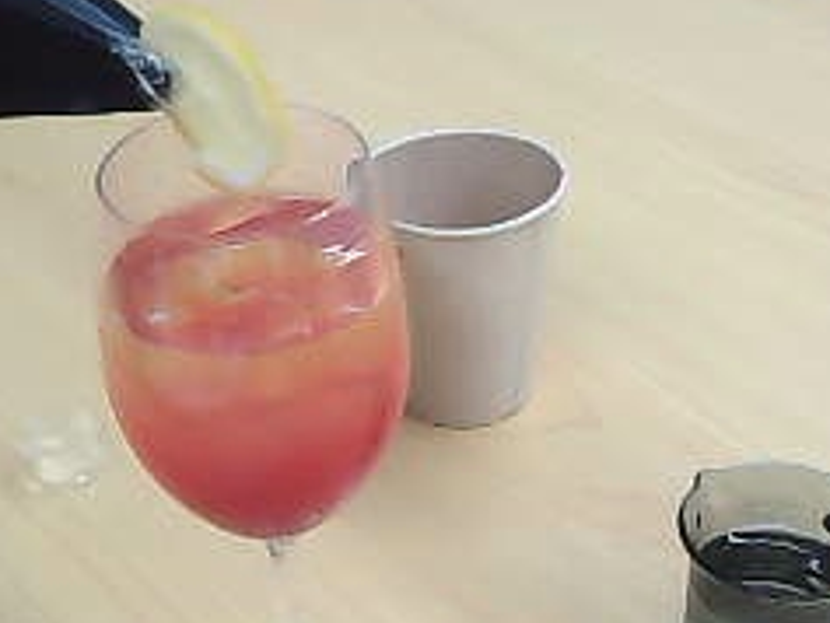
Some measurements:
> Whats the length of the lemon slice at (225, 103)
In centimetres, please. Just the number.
4.6
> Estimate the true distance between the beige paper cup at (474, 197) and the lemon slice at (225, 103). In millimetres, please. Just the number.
237
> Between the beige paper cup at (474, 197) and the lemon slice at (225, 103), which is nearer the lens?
lemon slice
